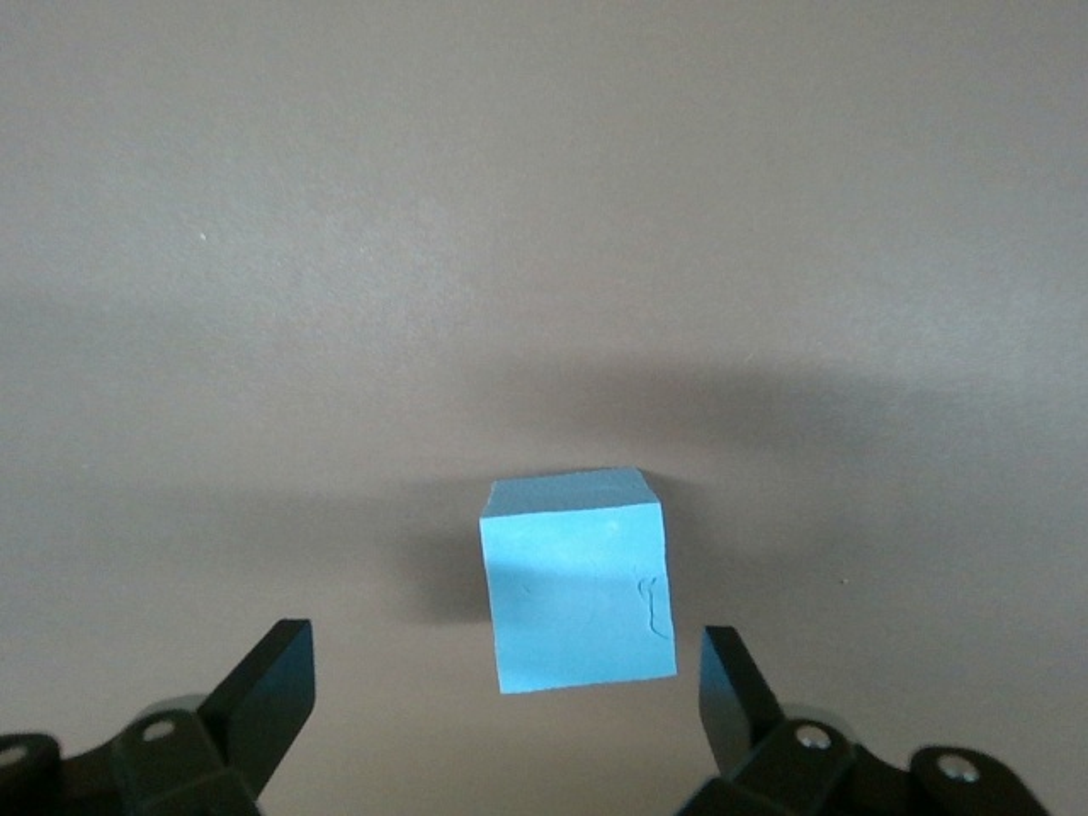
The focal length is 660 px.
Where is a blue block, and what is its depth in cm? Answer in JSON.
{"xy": [572, 539], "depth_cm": 20.9}
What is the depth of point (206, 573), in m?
0.271
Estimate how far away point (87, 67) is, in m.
0.252
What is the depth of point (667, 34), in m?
0.253
